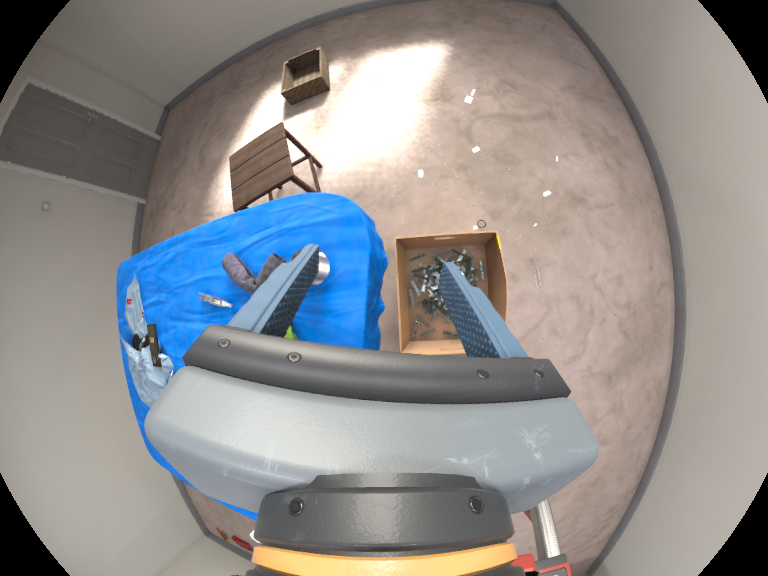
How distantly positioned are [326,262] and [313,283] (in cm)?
4.7

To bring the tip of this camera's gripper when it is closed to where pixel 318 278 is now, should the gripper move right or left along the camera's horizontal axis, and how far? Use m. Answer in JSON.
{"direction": "left", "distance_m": 0.119}

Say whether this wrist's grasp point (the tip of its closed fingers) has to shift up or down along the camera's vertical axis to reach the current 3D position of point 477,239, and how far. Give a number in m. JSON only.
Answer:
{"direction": "up", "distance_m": 0.183}

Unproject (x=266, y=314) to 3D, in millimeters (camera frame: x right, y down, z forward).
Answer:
(-52, 12, 105)

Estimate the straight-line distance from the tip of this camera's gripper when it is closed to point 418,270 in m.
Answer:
0.978

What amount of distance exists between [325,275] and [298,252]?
69 mm

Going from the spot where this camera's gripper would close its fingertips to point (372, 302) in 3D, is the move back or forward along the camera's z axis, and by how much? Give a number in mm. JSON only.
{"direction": "forward", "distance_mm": 305}

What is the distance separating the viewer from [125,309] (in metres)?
0.717

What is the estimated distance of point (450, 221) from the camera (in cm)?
116.4

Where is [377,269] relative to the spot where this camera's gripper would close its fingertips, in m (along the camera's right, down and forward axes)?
(-0.011, -0.021, 0.323)

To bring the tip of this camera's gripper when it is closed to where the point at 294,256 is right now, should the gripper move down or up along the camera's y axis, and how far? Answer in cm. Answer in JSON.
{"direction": "up", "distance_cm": 4.2}

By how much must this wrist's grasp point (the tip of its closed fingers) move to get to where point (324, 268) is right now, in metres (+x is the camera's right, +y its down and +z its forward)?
(-0.109, -0.019, 0.265)

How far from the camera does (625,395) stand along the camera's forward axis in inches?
35.88

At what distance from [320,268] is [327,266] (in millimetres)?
30

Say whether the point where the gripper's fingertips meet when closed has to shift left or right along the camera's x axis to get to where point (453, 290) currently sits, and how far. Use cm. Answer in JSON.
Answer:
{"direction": "right", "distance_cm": 5.1}

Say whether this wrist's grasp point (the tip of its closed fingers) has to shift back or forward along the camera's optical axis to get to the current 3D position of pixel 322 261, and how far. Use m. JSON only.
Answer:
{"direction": "forward", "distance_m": 0.258}

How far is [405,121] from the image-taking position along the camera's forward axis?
1218 millimetres

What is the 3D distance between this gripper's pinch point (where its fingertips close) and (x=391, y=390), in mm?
149

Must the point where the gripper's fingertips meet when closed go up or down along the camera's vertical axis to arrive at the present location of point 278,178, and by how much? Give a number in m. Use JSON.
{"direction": "up", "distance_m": 0.406}

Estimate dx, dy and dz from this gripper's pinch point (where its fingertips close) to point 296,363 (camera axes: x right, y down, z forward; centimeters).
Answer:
(-2.2, 3.9, -13.9)
